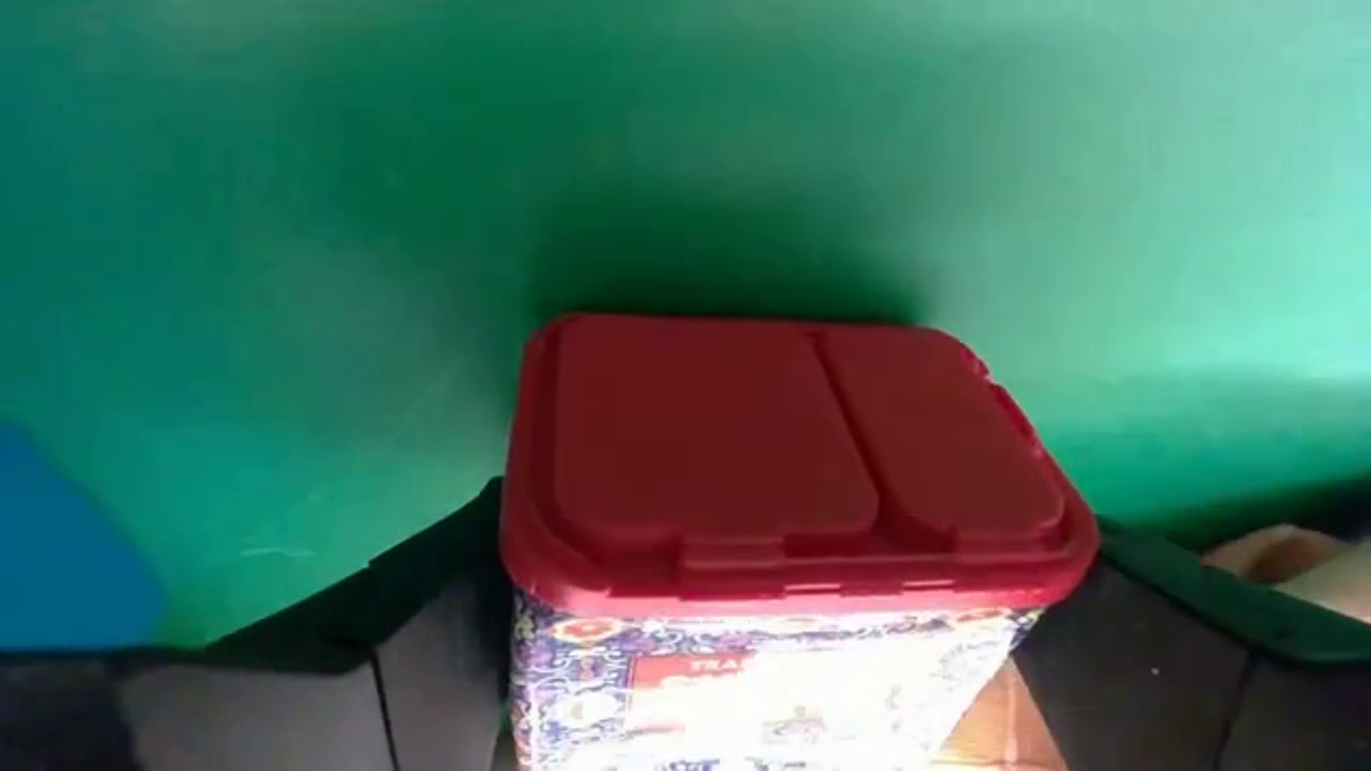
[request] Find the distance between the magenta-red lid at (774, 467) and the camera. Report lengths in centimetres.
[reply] 7.6
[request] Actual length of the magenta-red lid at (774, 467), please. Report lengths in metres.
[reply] 0.063
